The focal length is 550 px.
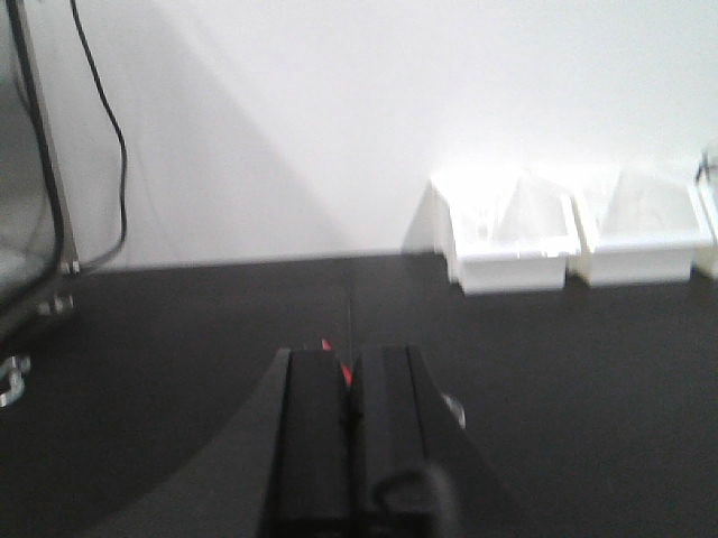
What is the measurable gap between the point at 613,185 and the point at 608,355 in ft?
1.402

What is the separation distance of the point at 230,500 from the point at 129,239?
2.986 feet

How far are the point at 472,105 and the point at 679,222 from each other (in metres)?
0.330

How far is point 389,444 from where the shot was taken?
0.083m

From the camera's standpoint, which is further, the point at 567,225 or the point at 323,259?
the point at 323,259

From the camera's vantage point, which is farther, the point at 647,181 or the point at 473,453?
the point at 647,181

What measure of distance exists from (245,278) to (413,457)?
0.770 m

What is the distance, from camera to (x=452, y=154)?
880 mm

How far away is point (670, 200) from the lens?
0.748 meters

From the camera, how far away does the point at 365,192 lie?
35.23 inches

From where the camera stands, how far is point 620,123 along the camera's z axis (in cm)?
87.0

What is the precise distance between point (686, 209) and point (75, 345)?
0.769 m

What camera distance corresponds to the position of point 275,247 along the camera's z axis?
918mm

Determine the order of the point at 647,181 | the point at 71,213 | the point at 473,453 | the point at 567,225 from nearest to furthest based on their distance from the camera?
the point at 473,453 → the point at 567,225 → the point at 647,181 → the point at 71,213

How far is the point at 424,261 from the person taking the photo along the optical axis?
853mm

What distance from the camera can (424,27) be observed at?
32.60 inches

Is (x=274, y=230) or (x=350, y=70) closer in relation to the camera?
(x=350, y=70)

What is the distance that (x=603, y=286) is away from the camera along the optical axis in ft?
2.328

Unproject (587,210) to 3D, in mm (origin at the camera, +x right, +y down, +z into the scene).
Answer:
(306, -43, 707)

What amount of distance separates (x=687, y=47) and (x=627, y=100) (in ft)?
0.365

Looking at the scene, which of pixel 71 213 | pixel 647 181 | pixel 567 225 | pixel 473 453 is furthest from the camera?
pixel 71 213

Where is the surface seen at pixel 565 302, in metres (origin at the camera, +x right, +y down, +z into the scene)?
(0.266, 0.071, 0.676)

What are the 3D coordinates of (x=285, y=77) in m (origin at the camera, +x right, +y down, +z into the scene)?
(-0.093, -0.254, 0.846)
